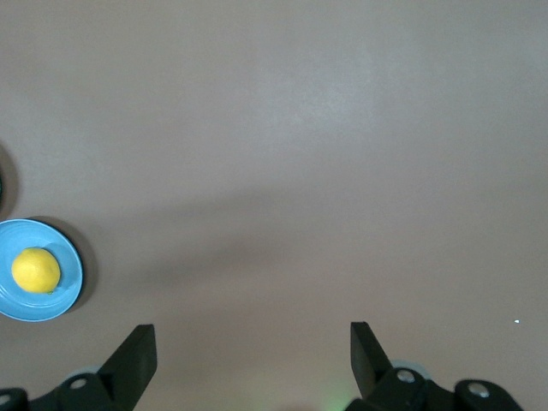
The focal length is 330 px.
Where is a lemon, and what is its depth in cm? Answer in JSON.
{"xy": [36, 270], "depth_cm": 56.2}
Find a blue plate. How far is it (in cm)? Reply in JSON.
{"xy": [68, 287], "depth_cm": 61.3}
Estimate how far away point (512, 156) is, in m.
0.590
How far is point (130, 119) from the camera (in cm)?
57.5
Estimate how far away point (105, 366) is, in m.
0.115
